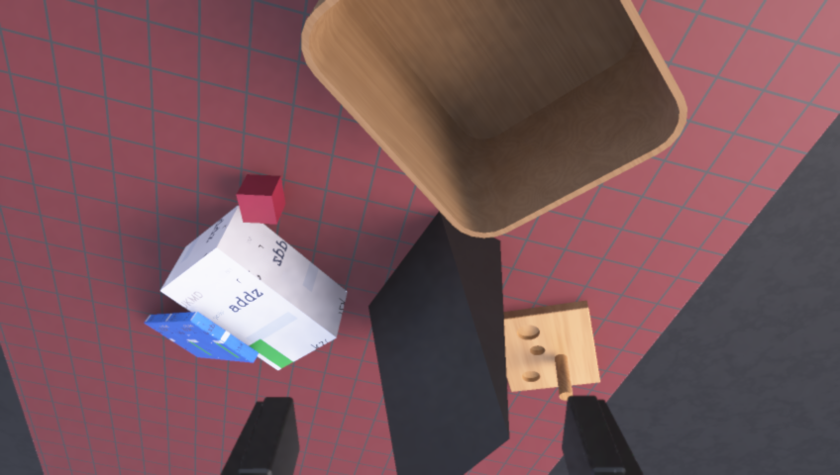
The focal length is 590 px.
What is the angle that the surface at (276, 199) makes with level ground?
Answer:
Roughly 88°
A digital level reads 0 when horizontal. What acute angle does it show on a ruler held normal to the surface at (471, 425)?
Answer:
Roughly 18°
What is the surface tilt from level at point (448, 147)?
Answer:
Roughly 90°
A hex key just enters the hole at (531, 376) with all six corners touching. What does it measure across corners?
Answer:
Roughly 16 mm
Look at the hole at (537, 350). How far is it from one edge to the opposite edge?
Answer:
Roughly 13 mm
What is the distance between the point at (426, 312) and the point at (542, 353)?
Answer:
Roughly 146 mm
